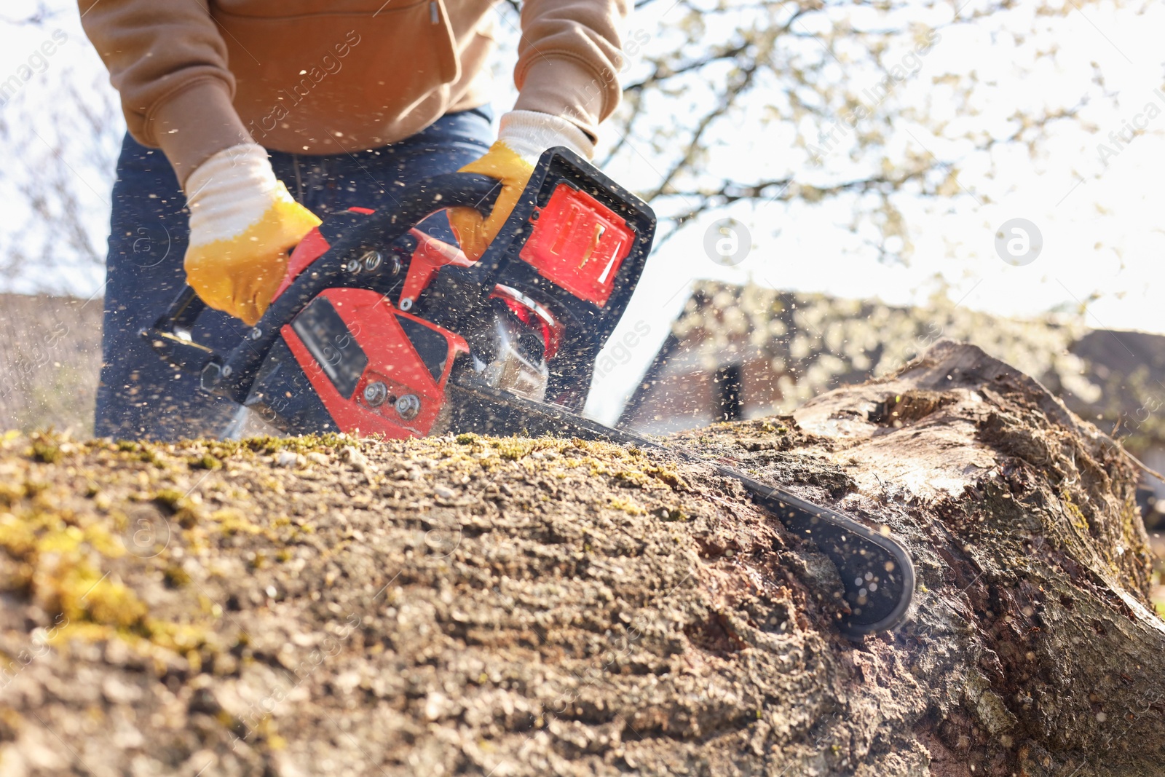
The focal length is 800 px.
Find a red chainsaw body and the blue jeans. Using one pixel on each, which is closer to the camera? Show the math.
Red chainsaw body: at (380, 366), depth: about 59.1 cm
Blue jeans: at (164, 248), depth: about 74.3 cm
Comparison: 59.1 < 74.3
Closer: red chainsaw body
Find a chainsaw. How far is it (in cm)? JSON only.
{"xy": [479, 340], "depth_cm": 58.2}
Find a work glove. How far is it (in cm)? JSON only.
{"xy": [242, 232], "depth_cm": 63.2}
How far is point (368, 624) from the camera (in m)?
0.279
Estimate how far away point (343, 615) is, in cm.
27.6
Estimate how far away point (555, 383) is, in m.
0.638
